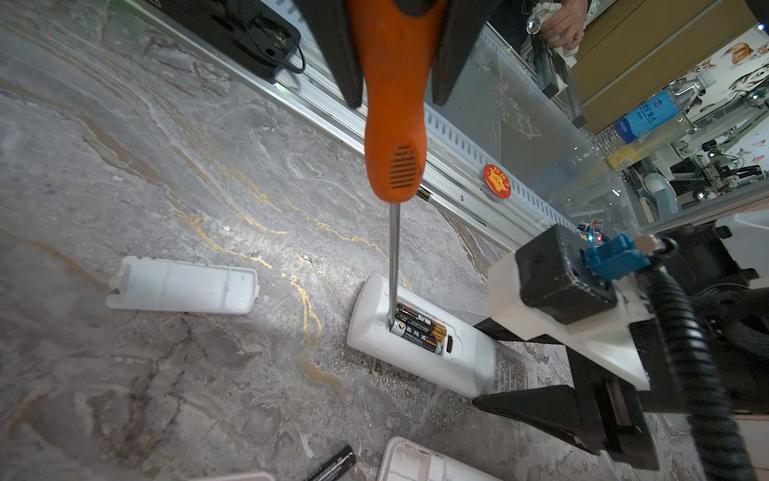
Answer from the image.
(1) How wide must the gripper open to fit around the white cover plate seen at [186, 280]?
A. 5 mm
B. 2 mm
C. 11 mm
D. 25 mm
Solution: D
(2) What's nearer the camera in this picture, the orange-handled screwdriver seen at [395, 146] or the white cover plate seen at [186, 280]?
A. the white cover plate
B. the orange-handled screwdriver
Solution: B
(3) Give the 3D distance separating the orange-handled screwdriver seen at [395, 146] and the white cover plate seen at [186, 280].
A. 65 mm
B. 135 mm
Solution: B
